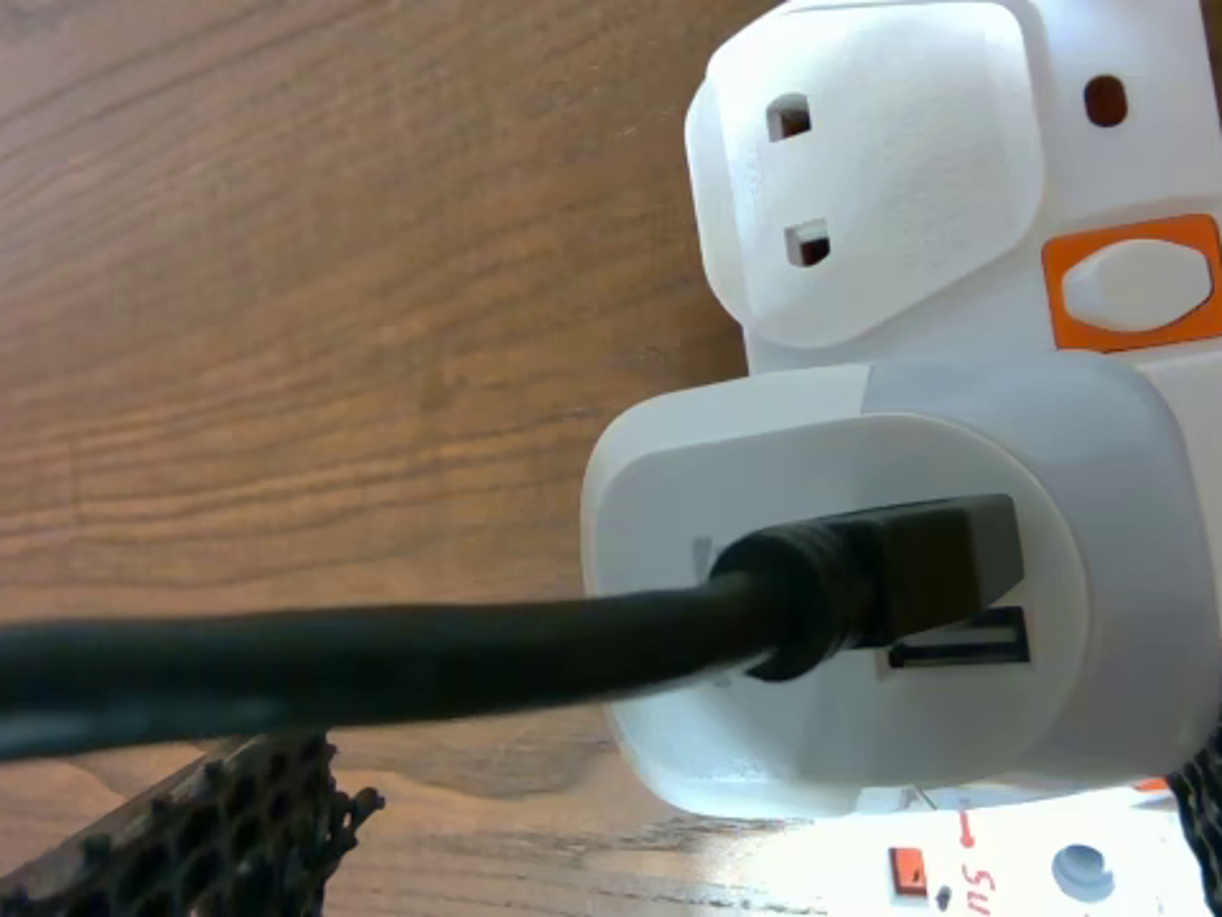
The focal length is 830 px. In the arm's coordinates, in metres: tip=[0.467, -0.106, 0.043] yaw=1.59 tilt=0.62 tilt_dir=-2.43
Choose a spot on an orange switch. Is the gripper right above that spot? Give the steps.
Orange switch: at (910, 880)
Spot straight below the gripper: (710, 758)
Gap right in the picture ≈ 0.017 m
Gap up in the picture ≈ -0.024 m
Picture right, in the arm's axes = (cos(yaw), sin(yaw)) = (cos(1.59), sin(1.59)) = (-0.019, 1.000)
Picture up, in the arm's axes = (-sin(yaw), cos(yaw)) = (-1.000, -0.019)
Move = gap right * picture right + gap up * picture up = 0.017 * (-0.019, 1.000) + (-0.024) * (-1.000, -0.019) = (0.024, 0.017) m
Goal = tip + move = (0.467, -0.106) + (0.024, 0.017) = (0.491, -0.089) m
Length of the move = sqrt(0.024^2 + 0.017^2) = 0.029 m
Lined up (within 0.02 m)? 0.029 >= 0.02, so no
